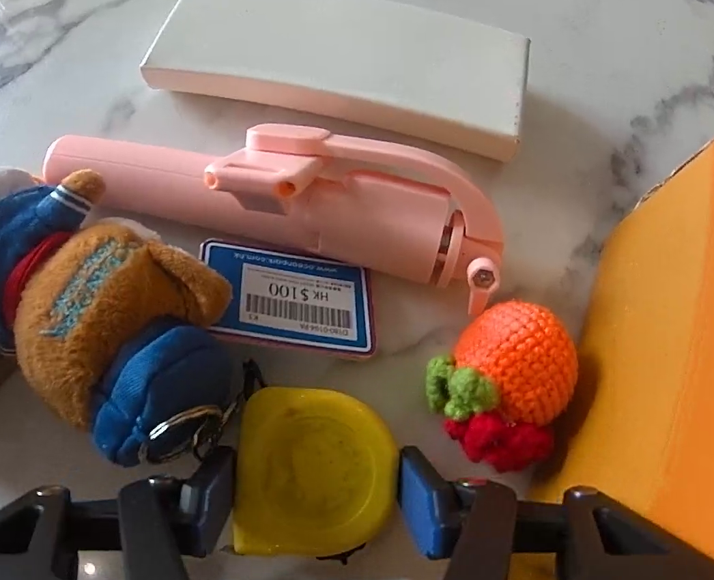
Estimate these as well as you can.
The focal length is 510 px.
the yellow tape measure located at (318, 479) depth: 11.9 centimetres
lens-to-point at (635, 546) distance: 7.0 centimetres
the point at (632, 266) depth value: 16.5 centimetres
